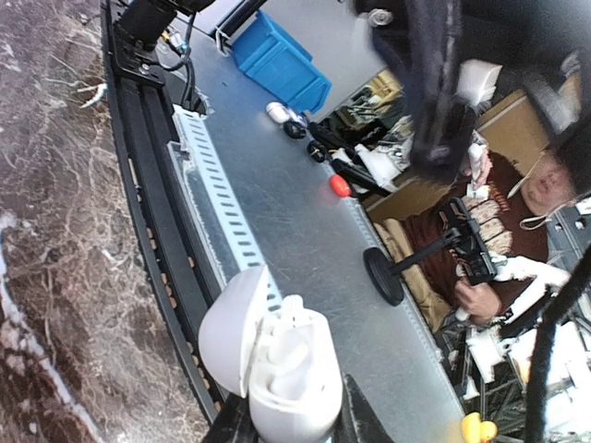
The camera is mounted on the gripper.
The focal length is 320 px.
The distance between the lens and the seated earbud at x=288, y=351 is 0.076 m.
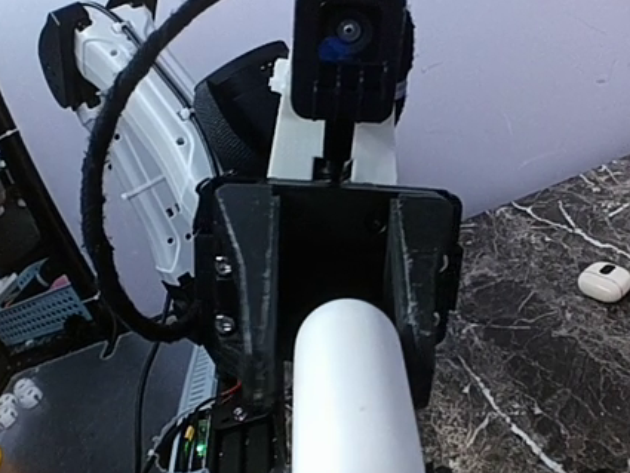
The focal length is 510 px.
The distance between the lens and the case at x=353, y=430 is 0.082 m.
